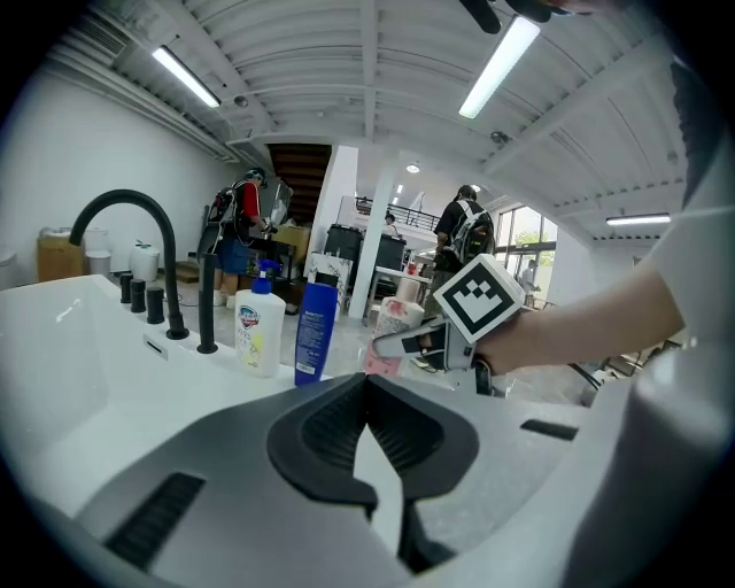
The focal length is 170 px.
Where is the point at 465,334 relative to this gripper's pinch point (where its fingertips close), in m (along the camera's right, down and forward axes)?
(0.089, -0.011, 0.045)

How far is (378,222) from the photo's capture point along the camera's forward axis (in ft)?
7.83

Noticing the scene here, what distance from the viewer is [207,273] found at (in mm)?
253

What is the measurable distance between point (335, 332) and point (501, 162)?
3255mm

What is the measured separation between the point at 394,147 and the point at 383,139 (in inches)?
8.80

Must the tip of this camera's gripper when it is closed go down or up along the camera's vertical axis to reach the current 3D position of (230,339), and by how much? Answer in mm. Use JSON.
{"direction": "down", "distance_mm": 359}

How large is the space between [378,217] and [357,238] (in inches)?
18.92

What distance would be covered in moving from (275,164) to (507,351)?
4.22 metres

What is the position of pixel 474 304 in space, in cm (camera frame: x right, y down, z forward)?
(10.5, 1.3, 15.3)

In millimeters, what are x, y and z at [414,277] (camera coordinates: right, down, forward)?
(651, -200, 2349)

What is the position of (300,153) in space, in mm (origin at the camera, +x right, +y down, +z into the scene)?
(-1274, -2649, 2667)

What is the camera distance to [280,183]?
2.48 m

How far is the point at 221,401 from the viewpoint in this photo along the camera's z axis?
19.4cm

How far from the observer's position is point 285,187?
2.65 m

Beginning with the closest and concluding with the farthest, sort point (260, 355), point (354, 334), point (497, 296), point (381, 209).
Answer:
point (497, 296) → point (260, 355) → point (354, 334) → point (381, 209)

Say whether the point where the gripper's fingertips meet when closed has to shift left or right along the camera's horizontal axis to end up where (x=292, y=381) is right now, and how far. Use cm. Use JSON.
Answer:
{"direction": "left", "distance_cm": 14.8}

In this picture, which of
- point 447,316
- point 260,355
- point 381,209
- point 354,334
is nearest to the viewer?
point 447,316

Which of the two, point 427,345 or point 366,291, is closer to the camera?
point 427,345

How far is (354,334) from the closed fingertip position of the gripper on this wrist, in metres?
1.91

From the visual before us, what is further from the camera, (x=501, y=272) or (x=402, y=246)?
(x=402, y=246)

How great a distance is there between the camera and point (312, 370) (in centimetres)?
26.5

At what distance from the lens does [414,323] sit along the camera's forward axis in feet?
0.76

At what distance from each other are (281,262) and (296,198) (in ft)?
6.90

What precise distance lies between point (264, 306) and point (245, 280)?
2843 mm

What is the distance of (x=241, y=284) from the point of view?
2.46 metres

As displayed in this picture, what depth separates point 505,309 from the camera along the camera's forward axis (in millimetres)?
137
